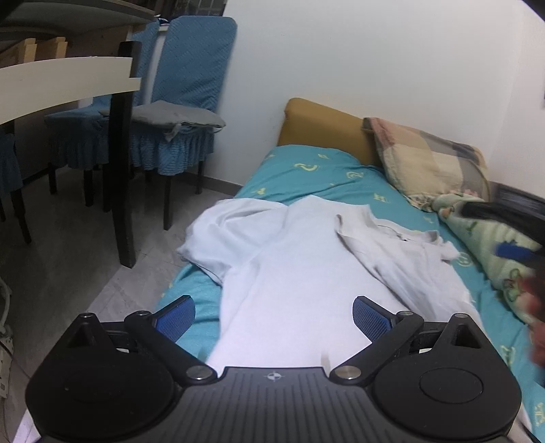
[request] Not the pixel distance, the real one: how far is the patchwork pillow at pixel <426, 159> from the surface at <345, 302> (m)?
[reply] 0.81 m
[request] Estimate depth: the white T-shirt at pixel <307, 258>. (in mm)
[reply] 336 mm
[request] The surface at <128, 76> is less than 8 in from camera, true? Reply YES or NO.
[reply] NO
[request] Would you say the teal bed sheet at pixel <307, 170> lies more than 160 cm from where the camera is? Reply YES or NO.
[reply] NO
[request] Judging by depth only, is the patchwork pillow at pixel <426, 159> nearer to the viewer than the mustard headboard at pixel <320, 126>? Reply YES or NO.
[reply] YES
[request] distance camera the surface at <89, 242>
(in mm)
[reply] 808 mm
